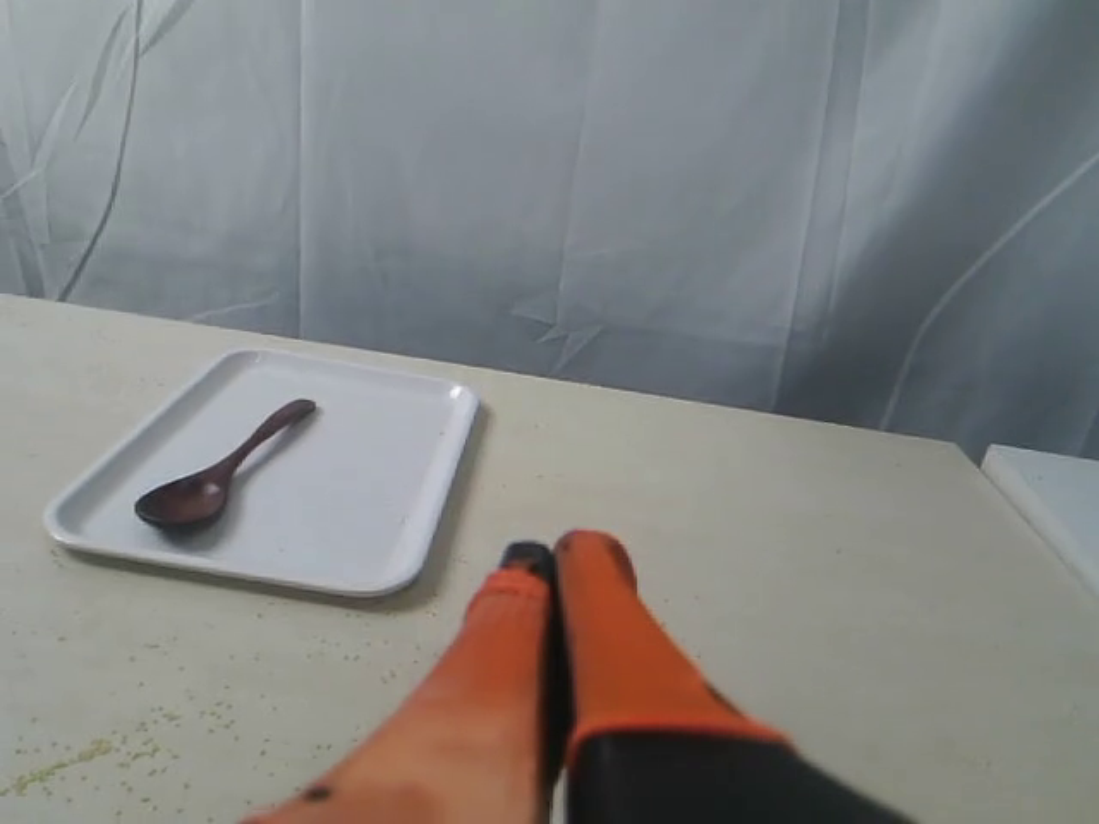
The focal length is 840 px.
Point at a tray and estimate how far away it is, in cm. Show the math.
Pixel: (337, 502)
Opposite edges: (121, 441), (445, 496)
Size in pixels = √((445 − 121)² + (496 − 441)²) = 329 px
Real size ≈ 19.3 cm
Depth = focal length × real size / size in pixels = 840 × 19.3 / 329 = 49.3 cm
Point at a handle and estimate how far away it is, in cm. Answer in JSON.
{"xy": [296, 411], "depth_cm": 57.1}
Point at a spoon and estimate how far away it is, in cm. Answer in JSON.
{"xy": [189, 502], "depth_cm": 45.5}
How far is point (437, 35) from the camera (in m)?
0.707
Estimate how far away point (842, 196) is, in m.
0.750
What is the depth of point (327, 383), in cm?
63.2
